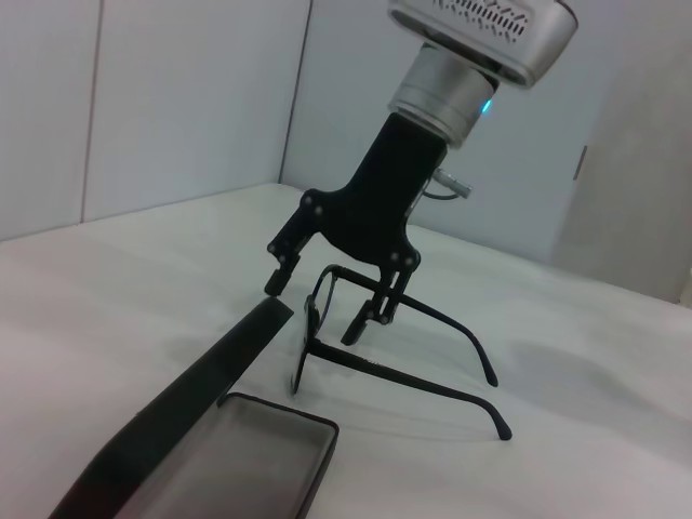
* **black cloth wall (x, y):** No black cloth wall visible.
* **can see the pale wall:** Yes.
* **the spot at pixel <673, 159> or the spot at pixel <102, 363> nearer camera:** The spot at pixel <102, 363>.
